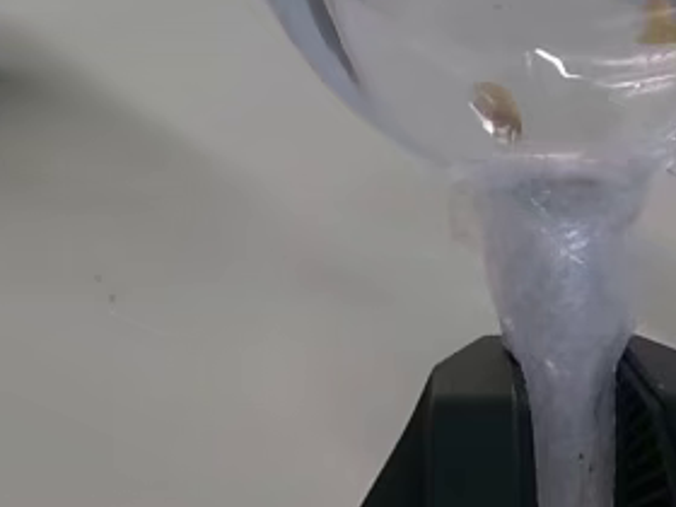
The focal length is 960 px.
Q: Give me the range from the camera to the surface at (78, 278).
[1] 9.1 inches
[2] 6.0 inches
[3] 13.7 inches
[4] 20.8 inches
A: [1] 9.1 inches
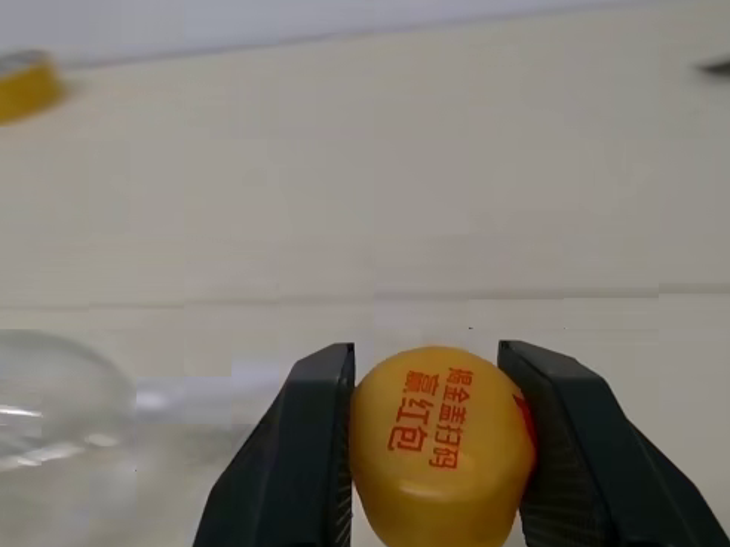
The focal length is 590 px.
Q: Give me the range from the camera to the surface at (616, 441).
[1] 2.6 inches
[2] 5.3 inches
A: [1] 2.6 inches
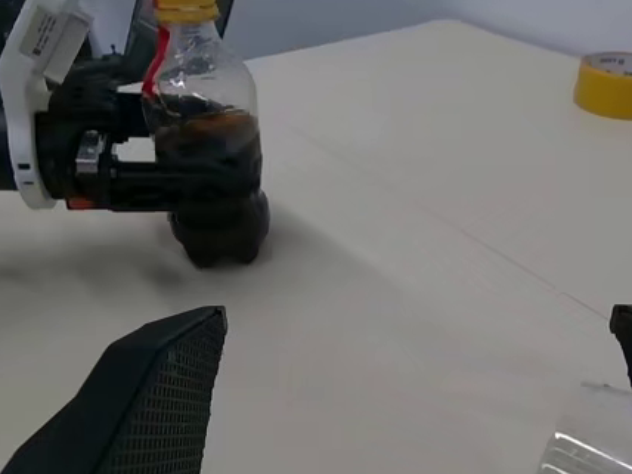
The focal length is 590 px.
Q: Give me the range from the camera to the surface at (81, 459).
[1] 2.4 inches
[2] 3.9 inches
[3] 1.4 inches
A: [1] 2.4 inches
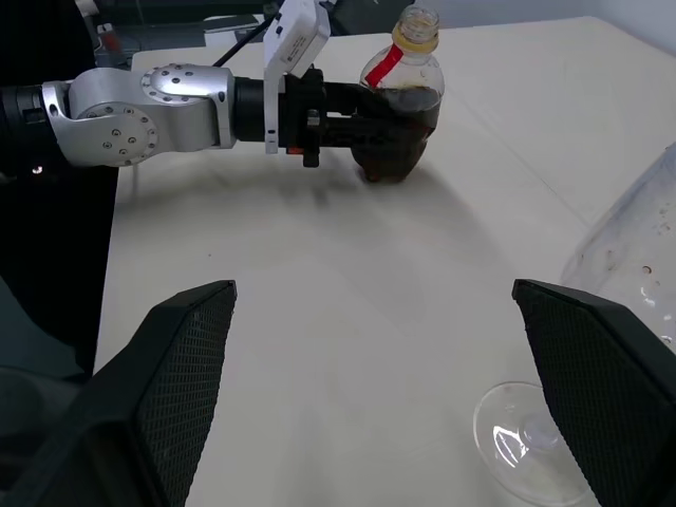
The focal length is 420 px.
Q: Give me the range from the camera to the surface at (479, 468).
[1] 13.5 inches
[2] 9.0 inches
A: [2] 9.0 inches
